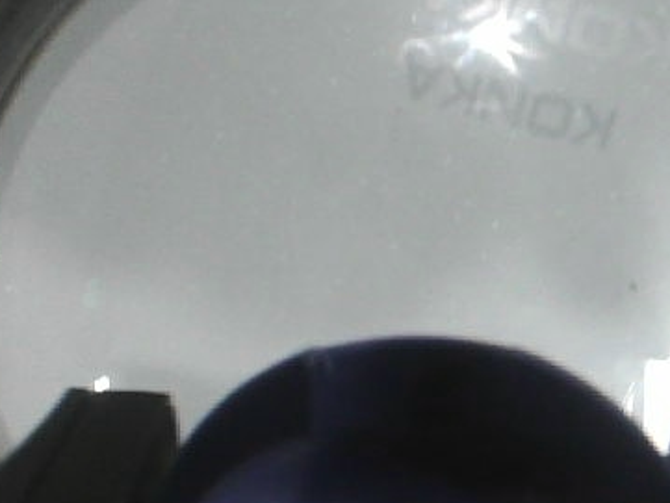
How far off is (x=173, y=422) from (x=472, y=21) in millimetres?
74

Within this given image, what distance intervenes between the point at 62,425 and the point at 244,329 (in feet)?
0.201

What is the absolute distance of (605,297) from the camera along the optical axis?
14.7 cm

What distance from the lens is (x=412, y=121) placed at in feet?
0.469

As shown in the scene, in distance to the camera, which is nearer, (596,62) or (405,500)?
(405,500)

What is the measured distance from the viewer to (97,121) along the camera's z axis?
0.494ft

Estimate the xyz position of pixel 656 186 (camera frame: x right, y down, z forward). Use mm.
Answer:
(51, -10, 140)

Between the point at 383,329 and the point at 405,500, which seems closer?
the point at 405,500

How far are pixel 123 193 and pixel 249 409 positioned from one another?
2.66 inches

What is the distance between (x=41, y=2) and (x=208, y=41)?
2.6 centimetres

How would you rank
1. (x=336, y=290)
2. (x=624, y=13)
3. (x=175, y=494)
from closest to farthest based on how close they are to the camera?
1. (x=175, y=494)
2. (x=624, y=13)
3. (x=336, y=290)

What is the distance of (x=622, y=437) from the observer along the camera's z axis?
9.3 cm

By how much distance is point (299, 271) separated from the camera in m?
0.154

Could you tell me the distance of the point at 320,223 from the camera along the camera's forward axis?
15.1cm

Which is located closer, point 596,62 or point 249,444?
point 249,444

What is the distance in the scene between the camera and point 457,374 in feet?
0.311

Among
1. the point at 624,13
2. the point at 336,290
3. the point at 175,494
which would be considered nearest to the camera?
the point at 175,494

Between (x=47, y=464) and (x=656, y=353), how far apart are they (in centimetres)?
9.9

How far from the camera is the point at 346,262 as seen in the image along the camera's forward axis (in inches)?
5.98

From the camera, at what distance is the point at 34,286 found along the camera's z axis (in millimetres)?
161

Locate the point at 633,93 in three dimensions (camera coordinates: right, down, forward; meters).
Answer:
(0.046, -0.024, 0.137)

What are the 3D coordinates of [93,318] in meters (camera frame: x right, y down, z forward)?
(-0.041, 0.012, 0.162)

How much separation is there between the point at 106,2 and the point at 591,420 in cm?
9.8
